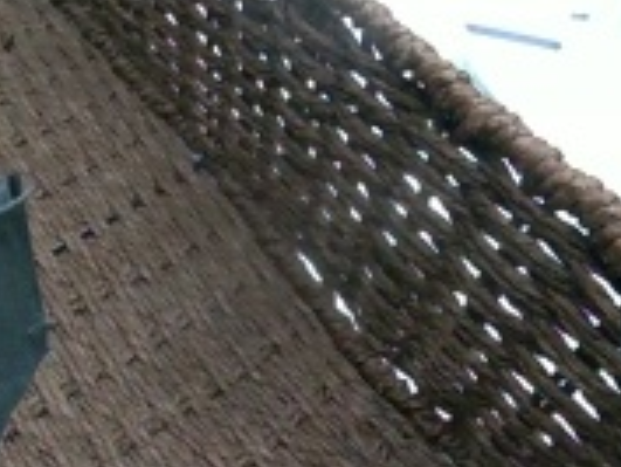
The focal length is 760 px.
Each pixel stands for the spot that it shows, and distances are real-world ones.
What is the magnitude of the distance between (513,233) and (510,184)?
13 millimetres

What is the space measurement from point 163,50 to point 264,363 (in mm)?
122

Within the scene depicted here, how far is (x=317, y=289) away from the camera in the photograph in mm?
269

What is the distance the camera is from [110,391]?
0.240 metres

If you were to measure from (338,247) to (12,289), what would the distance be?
0.163m

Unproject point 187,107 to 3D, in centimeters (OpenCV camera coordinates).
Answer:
(-4.7, -4.7, 29.1)

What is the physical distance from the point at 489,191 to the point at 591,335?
0.133ft

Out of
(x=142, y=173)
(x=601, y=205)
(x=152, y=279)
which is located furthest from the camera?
(x=142, y=173)

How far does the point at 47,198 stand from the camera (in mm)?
283

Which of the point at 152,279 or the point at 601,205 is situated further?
the point at 152,279

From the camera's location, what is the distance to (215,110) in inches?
10.84

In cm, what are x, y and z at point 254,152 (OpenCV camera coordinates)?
(-2.0, -2.7, 26.5)

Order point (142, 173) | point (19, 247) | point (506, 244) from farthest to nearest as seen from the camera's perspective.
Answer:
point (142, 173), point (506, 244), point (19, 247)

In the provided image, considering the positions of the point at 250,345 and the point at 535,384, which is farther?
the point at 250,345

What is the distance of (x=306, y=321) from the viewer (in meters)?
0.266

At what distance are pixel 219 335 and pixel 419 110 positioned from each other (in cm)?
11.0

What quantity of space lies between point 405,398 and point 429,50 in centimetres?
11.9

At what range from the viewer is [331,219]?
0.804ft

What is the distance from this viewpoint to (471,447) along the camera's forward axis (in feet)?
0.782

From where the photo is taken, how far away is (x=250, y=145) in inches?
10.55

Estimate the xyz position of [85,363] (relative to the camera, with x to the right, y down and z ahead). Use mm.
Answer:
(-73, 43, 244)

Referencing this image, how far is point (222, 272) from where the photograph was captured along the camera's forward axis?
273mm

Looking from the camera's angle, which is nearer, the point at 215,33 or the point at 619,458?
the point at 619,458
